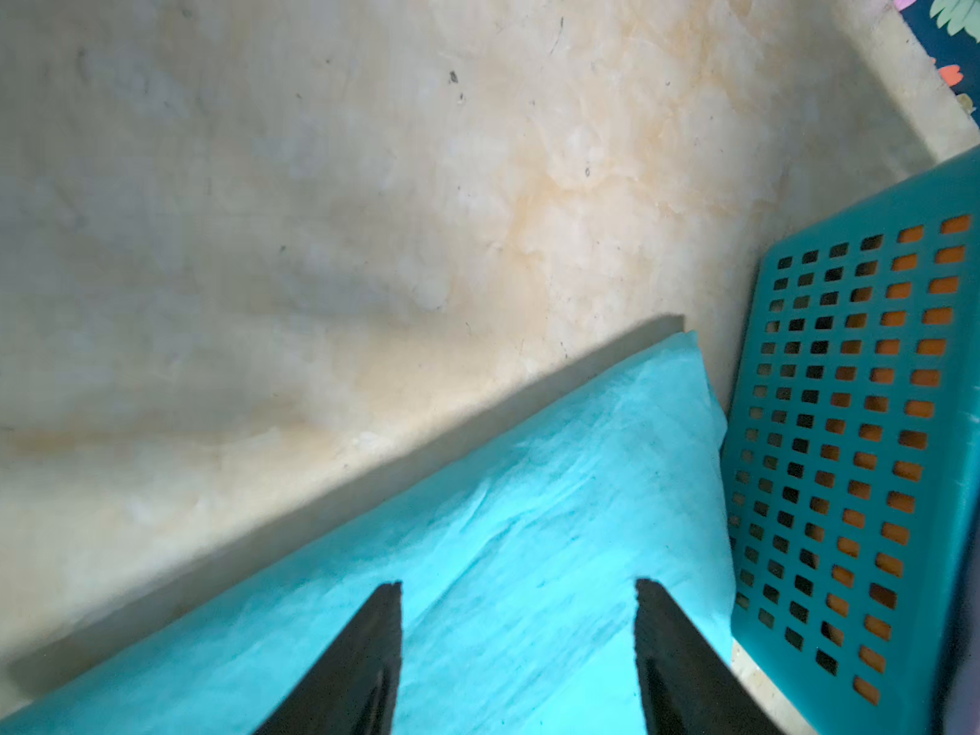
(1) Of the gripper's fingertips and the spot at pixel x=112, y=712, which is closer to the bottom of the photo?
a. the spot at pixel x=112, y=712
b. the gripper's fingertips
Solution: a. the spot at pixel x=112, y=712
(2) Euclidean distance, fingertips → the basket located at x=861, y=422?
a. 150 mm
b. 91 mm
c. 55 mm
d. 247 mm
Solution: a. 150 mm
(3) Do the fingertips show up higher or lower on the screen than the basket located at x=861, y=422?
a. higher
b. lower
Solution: b. lower
